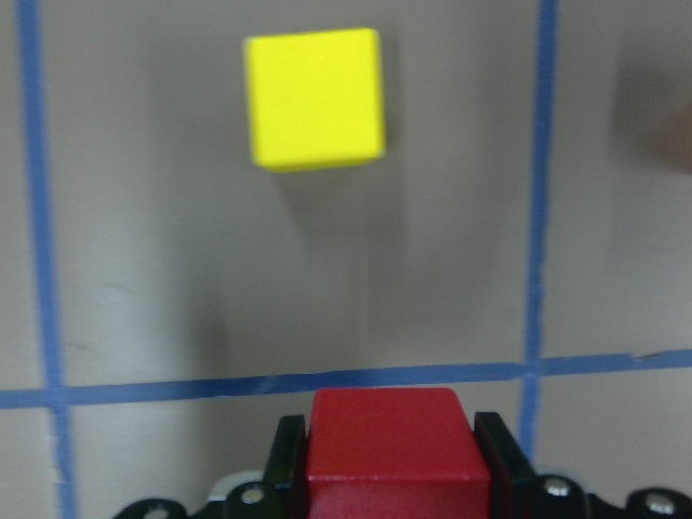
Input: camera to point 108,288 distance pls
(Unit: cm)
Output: Roughly 23.3cm
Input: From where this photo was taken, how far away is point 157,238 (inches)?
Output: Roughly 9.1in
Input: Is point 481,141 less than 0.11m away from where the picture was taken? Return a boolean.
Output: False
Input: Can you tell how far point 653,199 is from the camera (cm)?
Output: Roughly 24.2cm
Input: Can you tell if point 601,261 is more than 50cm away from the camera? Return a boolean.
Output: False
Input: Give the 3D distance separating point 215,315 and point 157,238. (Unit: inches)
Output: Roughly 1.8in
